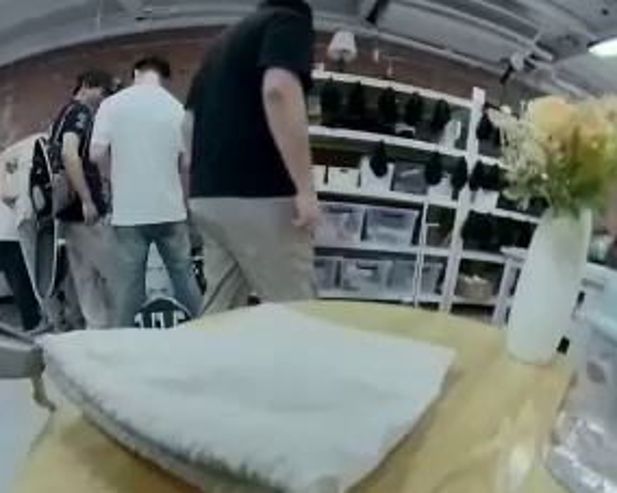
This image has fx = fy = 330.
**Question:** please estimate depth for the spot at (114, 302)
(A) 1.8 metres
(B) 8.3 metres
(C) 3.9 metres
**Answer:** (A)

**Question:** Please estimate how far the spot at (472, 181) lies from the spot at (385, 98).
(A) 0.5 metres
(B) 1.0 metres
(C) 1.9 metres
**Answer:** (B)

**Question:** Is the gap between the camera and the spot at (472, 181) smaller than 2 metres?
(A) Yes
(B) No
**Answer:** (B)

**Question:** When you look at this photo, can you tell me which of the two, the spot at (457, 474) or the spot at (359, 153), is positioned farther away from the camera that took it?
(A) the spot at (457, 474)
(B) the spot at (359, 153)
**Answer:** (B)

**Question:** Along the viewing direction, how far away is the spot at (385, 98)?
(A) 3.7 metres
(B) 5.4 metres
(C) 2.6 metres
(D) 7.7 metres
**Answer:** (C)

**Question:** How far back from the lens is the spot at (337, 274)?
(A) 0.6 metres
(B) 1.3 metres
(C) 2.8 metres
**Answer:** (C)

**Question:** Range to the spot at (381, 190)?
(A) 2.8 metres
(B) 4.8 metres
(C) 8.3 metres
**Answer:** (A)

